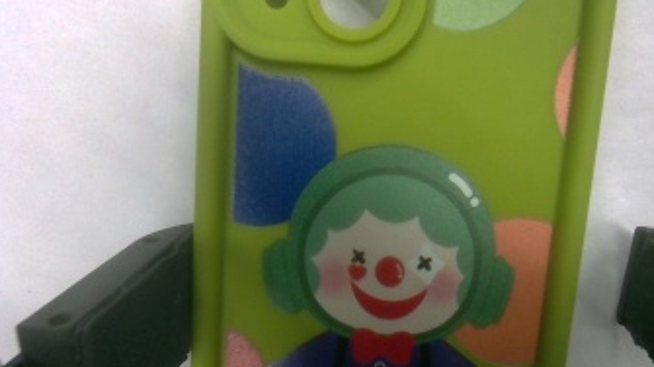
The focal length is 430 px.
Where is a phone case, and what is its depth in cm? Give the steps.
Position in the image: (397, 145)
Edge pixels: (196, 201), (586, 211)
Span in the image = √((586 - 196)² + (211 - 201)²) = 390 px
Real span ≈ 7.3 cm
Distance from the camera = focal length · real span / span in the image = 430 · 7.3 / 390 = 8.0 cm
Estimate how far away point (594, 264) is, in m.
0.097
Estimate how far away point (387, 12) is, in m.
0.077
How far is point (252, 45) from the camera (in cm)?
7.7
